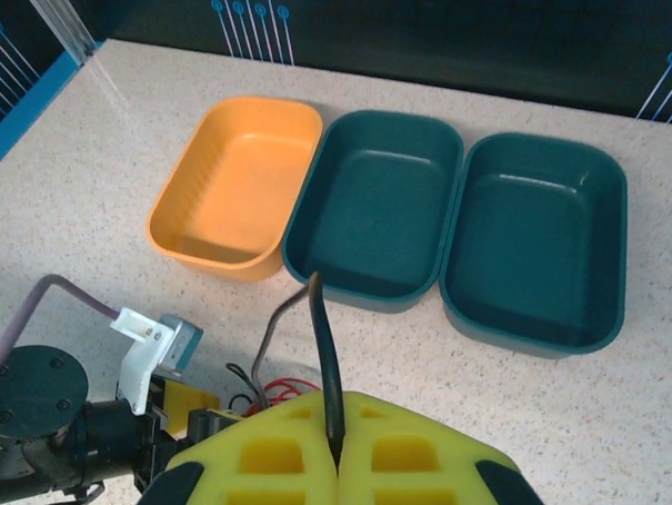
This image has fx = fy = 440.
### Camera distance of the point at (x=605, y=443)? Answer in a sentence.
In camera coordinates, the point at (x=605, y=443) has a depth of 40cm.

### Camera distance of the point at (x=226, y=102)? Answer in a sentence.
In camera coordinates, the point at (x=226, y=102) has a depth of 57cm.

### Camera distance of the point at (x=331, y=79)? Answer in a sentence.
In camera coordinates, the point at (x=331, y=79) has a depth of 67cm.

